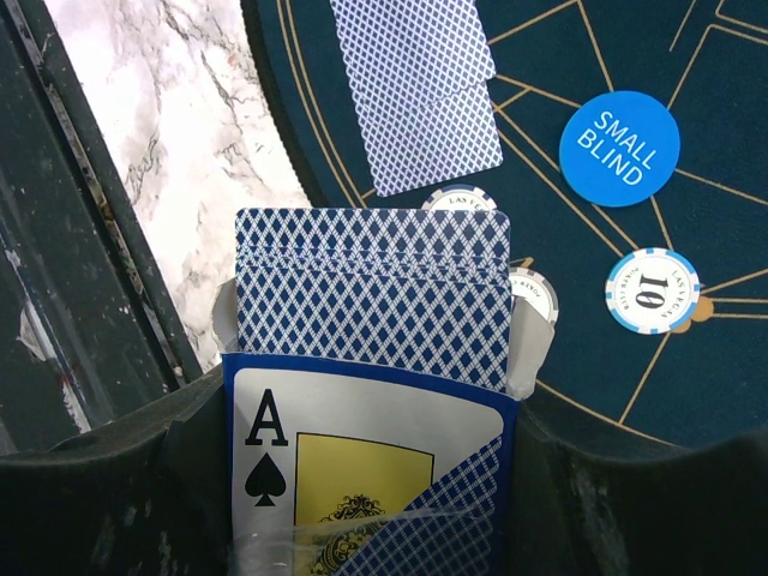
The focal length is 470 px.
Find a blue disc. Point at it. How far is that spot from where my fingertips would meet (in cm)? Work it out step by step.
Where the fingertips would meet: at (369, 353), depth ≈ 14.9 cm
Blue disc: at (619, 143), depth ≈ 20.8 cm
Ahead = object depth − fingertip depth = 20.8 − 14.9 = 5.9 cm
Right of the fingertips ≈ 10.9 cm
Down from the fingertips ≈ -8.5 cm
Total distance = √(ahead² + right² + down²) = √(5.9² + 10.9² + (-8.5)²) = 15.0 cm
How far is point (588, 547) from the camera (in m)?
0.063
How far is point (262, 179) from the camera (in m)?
0.251
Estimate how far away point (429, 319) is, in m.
0.098
